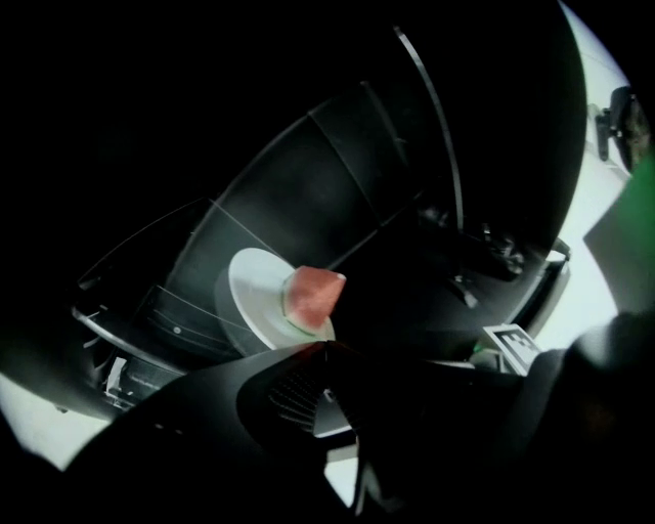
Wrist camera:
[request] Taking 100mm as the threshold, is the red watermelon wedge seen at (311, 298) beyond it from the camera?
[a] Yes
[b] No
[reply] [a] Yes
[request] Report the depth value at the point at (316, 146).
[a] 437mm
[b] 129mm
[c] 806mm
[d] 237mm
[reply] [d] 237mm
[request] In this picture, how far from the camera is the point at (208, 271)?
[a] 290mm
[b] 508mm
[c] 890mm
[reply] [a] 290mm
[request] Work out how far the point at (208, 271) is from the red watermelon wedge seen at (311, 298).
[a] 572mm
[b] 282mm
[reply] [b] 282mm
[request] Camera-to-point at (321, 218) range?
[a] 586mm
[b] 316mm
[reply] [b] 316mm
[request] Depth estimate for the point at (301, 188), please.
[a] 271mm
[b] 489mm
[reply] [a] 271mm
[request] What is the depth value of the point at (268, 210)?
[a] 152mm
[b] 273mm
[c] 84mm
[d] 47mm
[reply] [b] 273mm
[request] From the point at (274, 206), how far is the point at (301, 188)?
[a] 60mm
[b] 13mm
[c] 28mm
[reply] [a] 60mm
